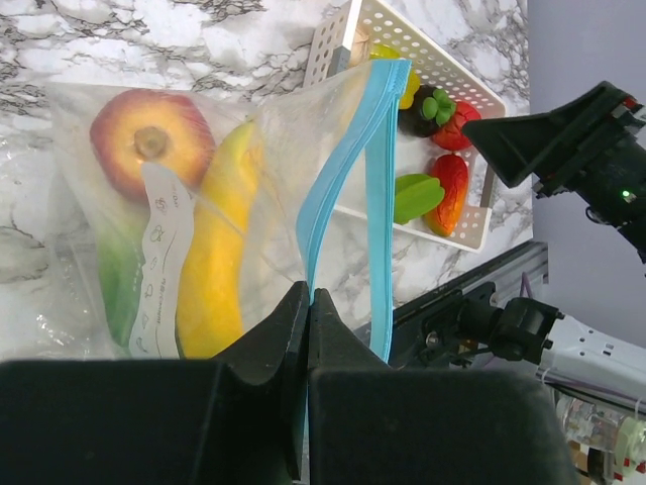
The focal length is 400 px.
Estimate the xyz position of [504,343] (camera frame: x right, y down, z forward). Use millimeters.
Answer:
(257, 138, 566)

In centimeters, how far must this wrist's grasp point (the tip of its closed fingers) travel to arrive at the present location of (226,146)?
13.2

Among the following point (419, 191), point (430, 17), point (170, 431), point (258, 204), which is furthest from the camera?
point (430, 17)

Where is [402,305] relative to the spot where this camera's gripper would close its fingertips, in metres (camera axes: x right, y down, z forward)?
(0.117, 0.065, 0.423)

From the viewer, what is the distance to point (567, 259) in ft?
2.623

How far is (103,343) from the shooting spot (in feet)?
1.094

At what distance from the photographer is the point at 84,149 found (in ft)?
0.941

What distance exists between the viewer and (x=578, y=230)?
2.513 ft

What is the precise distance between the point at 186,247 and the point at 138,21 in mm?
226

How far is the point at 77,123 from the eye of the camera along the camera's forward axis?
0.295 m

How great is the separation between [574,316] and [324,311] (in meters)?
0.887

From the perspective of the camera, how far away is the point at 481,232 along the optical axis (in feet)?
1.733

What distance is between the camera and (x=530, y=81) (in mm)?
746

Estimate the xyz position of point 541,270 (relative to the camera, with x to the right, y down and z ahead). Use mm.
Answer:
(457, 49, 832)

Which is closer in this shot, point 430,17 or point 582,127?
point 582,127

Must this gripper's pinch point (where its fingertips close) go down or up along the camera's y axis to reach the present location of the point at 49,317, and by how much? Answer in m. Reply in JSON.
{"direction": "down", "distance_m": 0.037}

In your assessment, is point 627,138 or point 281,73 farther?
point 281,73

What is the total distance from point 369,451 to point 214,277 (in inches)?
8.25

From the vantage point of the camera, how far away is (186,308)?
22.3cm

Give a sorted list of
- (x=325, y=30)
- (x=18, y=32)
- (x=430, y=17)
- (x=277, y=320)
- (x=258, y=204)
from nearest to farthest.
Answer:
1. (x=277, y=320)
2. (x=258, y=204)
3. (x=18, y=32)
4. (x=325, y=30)
5. (x=430, y=17)

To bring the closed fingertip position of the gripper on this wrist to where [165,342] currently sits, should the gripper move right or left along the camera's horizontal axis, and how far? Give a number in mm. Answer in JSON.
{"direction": "left", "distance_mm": 84}

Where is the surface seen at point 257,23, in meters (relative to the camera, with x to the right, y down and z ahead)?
(-0.068, -0.222, 0.390)

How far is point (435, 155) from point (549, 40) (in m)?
0.370

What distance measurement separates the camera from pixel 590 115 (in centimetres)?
29.6

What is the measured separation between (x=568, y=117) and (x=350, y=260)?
0.908ft

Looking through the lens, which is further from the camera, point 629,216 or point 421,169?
point 421,169

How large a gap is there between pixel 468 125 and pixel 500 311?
0.345 m
